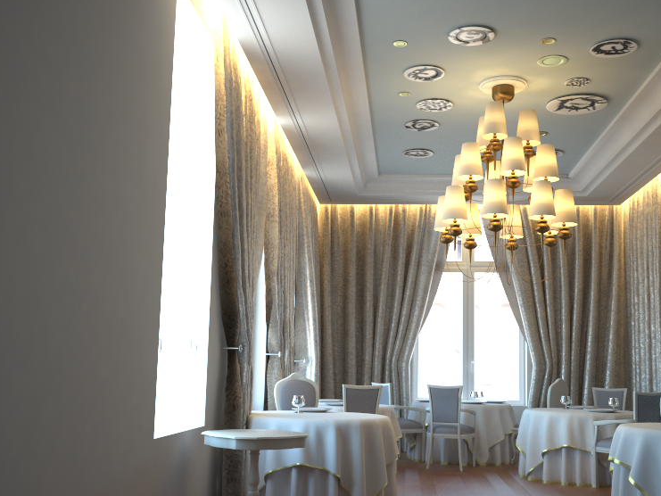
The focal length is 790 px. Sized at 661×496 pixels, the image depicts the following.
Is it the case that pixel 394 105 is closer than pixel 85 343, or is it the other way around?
pixel 85 343

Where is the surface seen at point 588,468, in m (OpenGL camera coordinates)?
(3.01, -2.58, -9.16)

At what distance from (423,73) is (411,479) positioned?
15.4ft

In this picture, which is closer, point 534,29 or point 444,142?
point 534,29

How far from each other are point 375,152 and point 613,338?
4971 millimetres

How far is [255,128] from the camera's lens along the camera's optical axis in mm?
8116

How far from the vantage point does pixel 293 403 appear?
25.2 feet

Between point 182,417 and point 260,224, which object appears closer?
point 182,417

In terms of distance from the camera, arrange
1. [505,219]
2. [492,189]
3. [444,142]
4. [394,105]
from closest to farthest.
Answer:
[492,189]
[505,219]
[394,105]
[444,142]

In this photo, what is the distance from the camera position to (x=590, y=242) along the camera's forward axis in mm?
13102

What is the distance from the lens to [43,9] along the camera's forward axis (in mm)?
3692

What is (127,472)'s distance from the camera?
4.81m

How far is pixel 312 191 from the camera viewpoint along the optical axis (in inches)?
507

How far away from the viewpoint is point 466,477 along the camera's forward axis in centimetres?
958

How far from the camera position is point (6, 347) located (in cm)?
335

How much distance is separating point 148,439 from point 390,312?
822cm

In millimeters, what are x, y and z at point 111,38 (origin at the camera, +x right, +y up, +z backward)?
(-1246, 1186, -4533)

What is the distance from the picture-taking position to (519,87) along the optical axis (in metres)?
8.43

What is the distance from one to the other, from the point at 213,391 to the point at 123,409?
2260 mm

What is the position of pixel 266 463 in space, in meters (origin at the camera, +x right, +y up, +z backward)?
(-0.56, -1.87, -6.84)

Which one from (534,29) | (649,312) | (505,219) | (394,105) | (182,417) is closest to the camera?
(182,417)

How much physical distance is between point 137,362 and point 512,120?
20.4ft

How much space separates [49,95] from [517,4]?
4.30 metres
